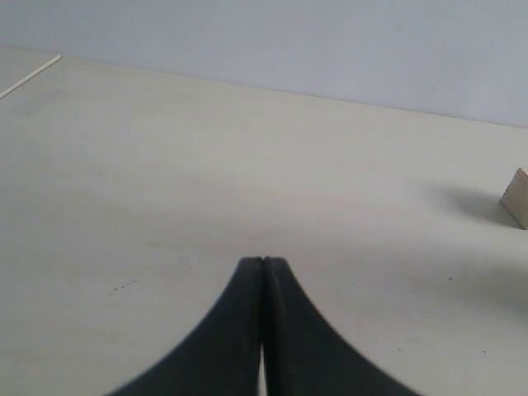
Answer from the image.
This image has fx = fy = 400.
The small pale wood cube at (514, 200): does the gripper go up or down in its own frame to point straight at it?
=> Down
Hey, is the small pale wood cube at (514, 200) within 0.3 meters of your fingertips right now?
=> No
